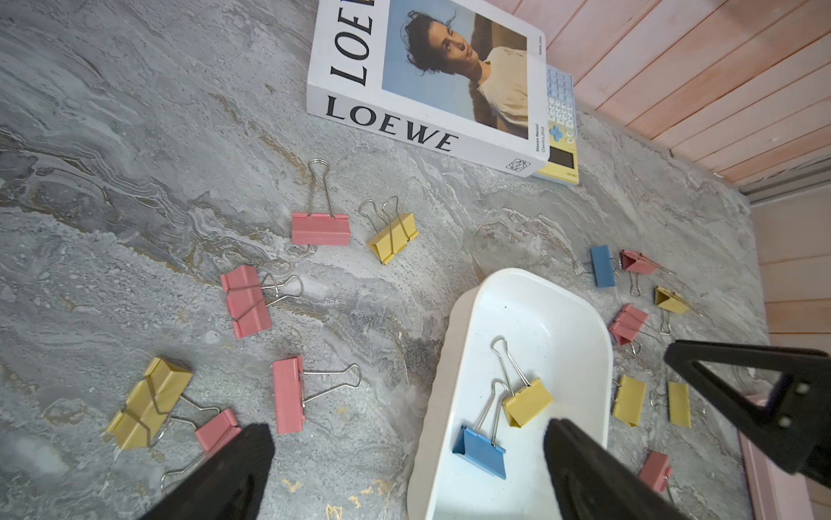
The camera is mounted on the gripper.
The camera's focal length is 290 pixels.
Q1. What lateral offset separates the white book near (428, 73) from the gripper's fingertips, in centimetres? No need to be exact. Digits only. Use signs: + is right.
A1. +2

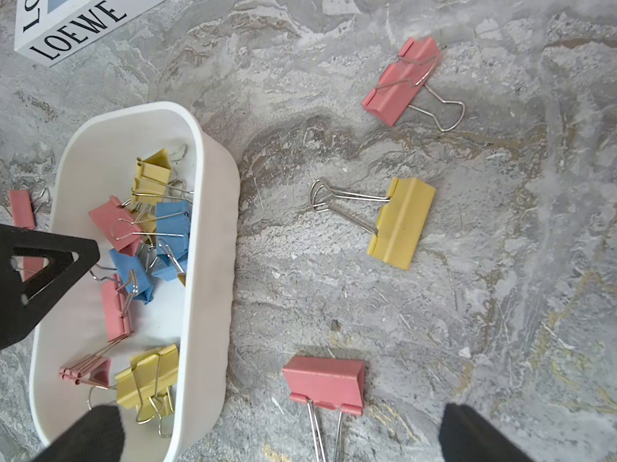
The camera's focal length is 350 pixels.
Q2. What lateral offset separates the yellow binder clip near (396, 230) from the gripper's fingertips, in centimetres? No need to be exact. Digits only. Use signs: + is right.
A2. +7

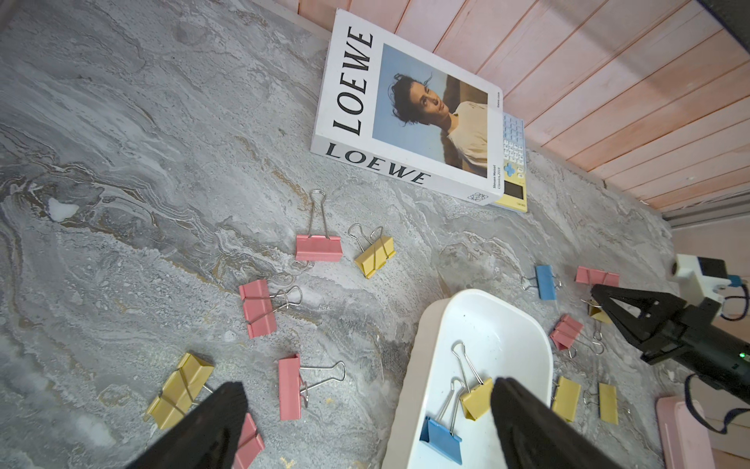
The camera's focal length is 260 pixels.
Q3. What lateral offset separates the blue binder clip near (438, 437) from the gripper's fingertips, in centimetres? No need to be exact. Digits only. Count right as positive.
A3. +8

